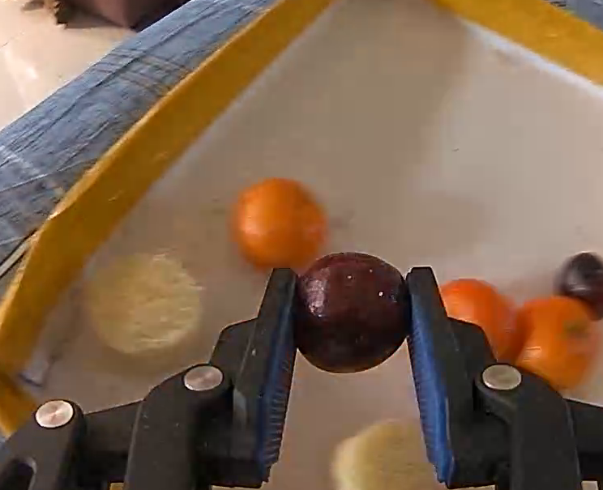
**Which of the two, the pale yellow fruit seen at 144,301 or the orange seen at 278,222, is further from the camera?**
the orange

**Which one is more in the foreground, the dark red plum seen at 350,312 or pixel 105,435?**
pixel 105,435

**Out of pixel 49,74 and the shallow white tray seen at 517,11, which is closer in?**
the shallow white tray seen at 517,11

**depth from camera for pixel 182,117**
about 0.193 m

**Depth estimate for pixel 492,38, please.**
about 0.276 m

**Please tell me the depth of pixel 576,152 as seen from the camera.**
about 0.238 m

